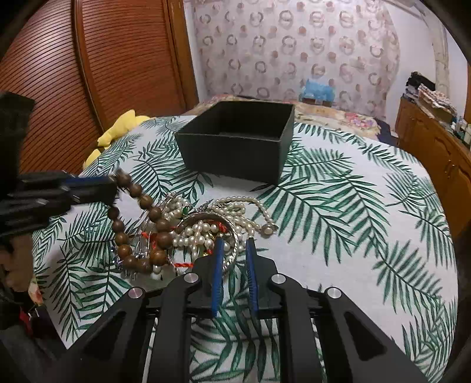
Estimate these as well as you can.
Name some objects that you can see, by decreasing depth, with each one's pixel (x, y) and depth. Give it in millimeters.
- blue plastic bag: [312, 90]; 1557 mm
- yellow plush toy: [128, 121]; 613 mm
- black box: [250, 140]; 172 mm
- pearl necklace: [199, 237]; 147 mm
- silver bangle: [228, 262]; 141 mm

